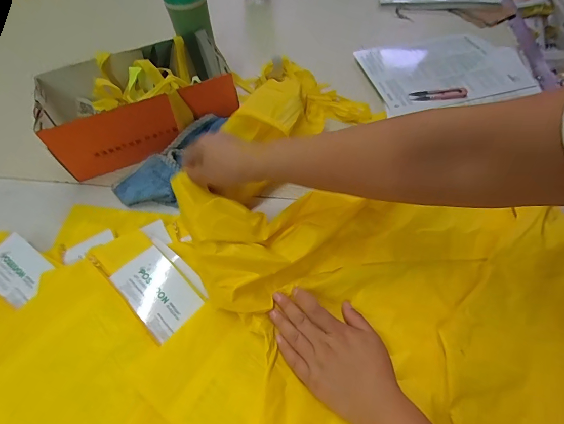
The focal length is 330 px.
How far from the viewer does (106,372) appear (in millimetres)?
355

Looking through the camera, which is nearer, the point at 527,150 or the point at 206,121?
the point at 527,150

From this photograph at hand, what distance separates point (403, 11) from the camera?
848mm

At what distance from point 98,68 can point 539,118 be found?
2.019 ft

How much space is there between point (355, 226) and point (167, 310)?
268mm

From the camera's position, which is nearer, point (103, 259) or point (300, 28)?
point (103, 259)

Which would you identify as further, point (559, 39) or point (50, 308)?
point (559, 39)

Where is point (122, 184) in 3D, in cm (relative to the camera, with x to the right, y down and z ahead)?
(-25.8, -4.5, 53.4)

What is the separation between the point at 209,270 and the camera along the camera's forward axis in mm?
396

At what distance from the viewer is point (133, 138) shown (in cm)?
54.0

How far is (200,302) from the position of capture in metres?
0.40

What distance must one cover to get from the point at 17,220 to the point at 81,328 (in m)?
0.26

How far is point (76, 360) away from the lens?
36.3 centimetres

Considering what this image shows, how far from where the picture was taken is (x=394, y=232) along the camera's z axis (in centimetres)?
44.2

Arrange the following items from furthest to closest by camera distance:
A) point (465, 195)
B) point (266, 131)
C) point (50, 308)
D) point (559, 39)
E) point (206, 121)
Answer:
1. point (559, 39)
2. point (206, 121)
3. point (266, 131)
4. point (50, 308)
5. point (465, 195)

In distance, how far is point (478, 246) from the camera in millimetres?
446

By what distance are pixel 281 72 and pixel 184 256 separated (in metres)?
0.45

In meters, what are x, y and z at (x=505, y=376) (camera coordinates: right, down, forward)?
(0.244, 0.179, 0.360)

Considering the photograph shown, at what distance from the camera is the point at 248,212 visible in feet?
1.32

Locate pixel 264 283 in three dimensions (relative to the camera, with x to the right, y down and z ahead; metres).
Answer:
(-0.022, 0.087, 0.401)

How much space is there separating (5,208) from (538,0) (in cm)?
276.4

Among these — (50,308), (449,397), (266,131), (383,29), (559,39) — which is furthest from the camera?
(559,39)

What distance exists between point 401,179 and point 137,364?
336 millimetres
